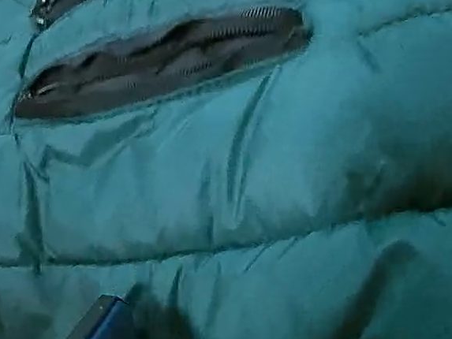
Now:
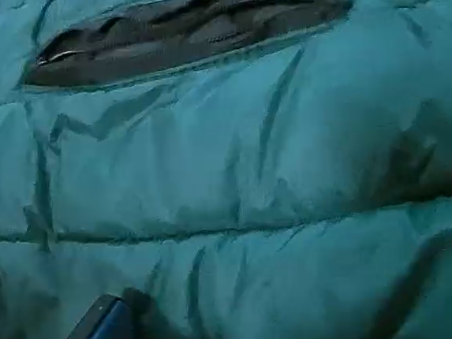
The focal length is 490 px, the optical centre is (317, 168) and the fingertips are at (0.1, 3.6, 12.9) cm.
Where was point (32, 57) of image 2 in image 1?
[20, 91]
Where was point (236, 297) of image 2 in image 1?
[212, 311]
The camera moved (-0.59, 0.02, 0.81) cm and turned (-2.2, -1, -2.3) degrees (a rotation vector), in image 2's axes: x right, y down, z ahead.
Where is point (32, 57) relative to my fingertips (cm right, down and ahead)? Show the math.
Match in image 1: (20, 91)
Lens distortion: too large to triangulate
Estimated depth: about 14.3 cm
Right of the camera: about -9.7 cm
Down from the camera: about -3.8 cm
Offset = (right, down, depth) - fingertips = (-9.7, -3.8, 14.3) - (0.1, 3.6, 12.9) = (-9.8, -7.4, 1.4) cm
Would the fingertips close on that exact spot? no
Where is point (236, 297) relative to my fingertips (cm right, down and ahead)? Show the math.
Match in image 1: (212, 311)
Lens distortion: too large to triangulate
Estimated depth: about 9.8 cm
Right of the camera = (x - centre x) * depth / focal length = (236 - 317) * 9.8 / 490 = -1.6 cm
Down from the camera = (y - centre y) * depth / focal length = (297 - 168) * 9.8 / 490 = 2.6 cm
Offset = (right, down, depth) - fingertips = (-1.6, 2.6, 9.8) - (0.1, 3.6, 12.9) = (-1.7, -1.0, -3.1) cm
Would the fingertips close on that exact spot? maybe
